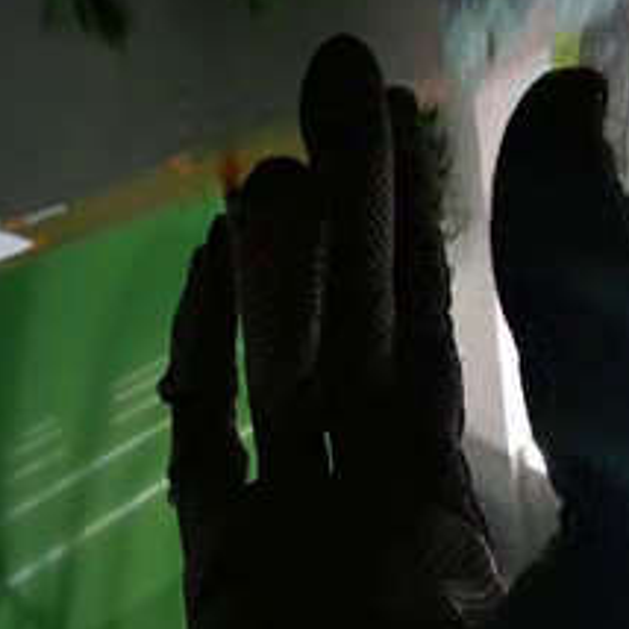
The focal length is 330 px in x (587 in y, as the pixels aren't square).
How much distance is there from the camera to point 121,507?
117.8 cm

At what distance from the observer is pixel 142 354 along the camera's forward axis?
3.965 feet

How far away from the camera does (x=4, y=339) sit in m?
1.069

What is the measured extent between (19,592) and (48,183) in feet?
4.202

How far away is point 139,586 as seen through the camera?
47.16 inches

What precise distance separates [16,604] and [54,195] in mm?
1272

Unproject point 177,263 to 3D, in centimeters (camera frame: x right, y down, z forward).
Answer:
(-50.9, -10.8, 125.1)

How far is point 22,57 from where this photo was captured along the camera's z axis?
12.1 centimetres

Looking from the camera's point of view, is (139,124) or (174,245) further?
(174,245)

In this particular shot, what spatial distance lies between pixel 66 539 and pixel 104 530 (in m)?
0.109

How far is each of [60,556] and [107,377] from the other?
353 mm

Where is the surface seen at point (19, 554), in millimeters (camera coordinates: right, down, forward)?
(-938, 429, 1078)

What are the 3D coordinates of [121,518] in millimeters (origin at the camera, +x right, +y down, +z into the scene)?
(-675, 404, 1178)

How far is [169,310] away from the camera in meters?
1.237

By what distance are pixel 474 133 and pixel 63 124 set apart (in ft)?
9.975

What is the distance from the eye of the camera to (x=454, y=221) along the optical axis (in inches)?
119.20

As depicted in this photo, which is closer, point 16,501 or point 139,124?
point 139,124

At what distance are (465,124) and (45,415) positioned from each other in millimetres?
2939

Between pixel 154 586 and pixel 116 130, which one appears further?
pixel 154 586

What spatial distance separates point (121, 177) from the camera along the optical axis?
0.254 metres

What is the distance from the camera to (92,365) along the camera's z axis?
3.797 ft
